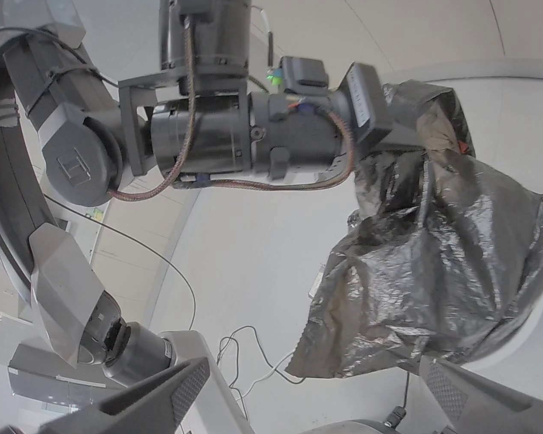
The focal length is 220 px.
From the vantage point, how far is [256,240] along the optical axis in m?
1.078

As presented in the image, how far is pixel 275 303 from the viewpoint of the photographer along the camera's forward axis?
795mm

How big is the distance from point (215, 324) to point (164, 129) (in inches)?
44.75

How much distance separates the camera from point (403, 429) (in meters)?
0.284

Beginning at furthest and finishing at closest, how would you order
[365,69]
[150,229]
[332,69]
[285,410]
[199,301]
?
[150,229] > [199,301] > [332,69] > [285,410] > [365,69]

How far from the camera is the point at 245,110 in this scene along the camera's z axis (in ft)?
0.429

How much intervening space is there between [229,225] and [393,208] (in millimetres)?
1277

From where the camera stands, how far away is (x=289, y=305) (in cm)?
73.2

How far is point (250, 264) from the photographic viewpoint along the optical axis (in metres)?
1.031

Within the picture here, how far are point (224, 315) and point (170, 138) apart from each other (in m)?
1.072

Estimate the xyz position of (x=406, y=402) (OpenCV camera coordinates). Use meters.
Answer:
(0.281, 0.397, 0.318)

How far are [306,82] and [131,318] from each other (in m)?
2.688

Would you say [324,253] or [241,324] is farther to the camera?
[241,324]

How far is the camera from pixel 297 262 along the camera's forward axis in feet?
2.604

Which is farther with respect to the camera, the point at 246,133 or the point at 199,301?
the point at 199,301

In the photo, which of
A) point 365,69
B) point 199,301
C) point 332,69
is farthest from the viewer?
point 199,301

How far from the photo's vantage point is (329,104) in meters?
0.138

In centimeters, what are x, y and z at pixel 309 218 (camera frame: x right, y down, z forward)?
(14.4, 0.3, 84.2)

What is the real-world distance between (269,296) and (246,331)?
197mm

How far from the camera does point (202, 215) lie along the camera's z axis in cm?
192.8

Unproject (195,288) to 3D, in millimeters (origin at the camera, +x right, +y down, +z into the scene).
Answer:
(-529, 472, 1458)

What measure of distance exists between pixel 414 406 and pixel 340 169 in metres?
0.517

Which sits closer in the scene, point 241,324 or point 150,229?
point 241,324
